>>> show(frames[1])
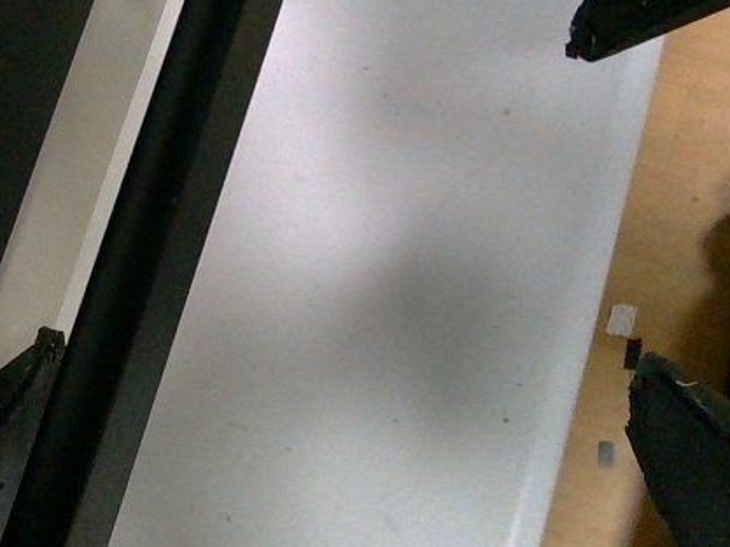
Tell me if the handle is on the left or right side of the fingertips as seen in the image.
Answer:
Left
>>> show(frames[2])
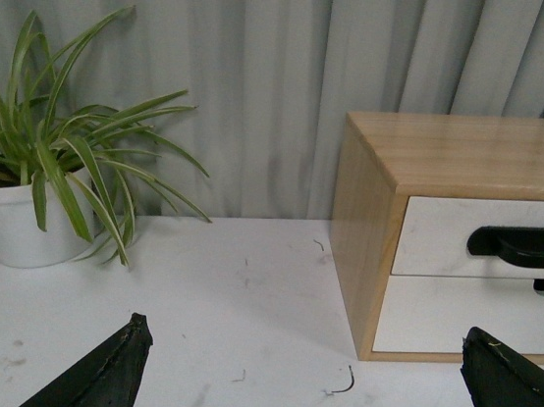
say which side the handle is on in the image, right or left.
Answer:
Right
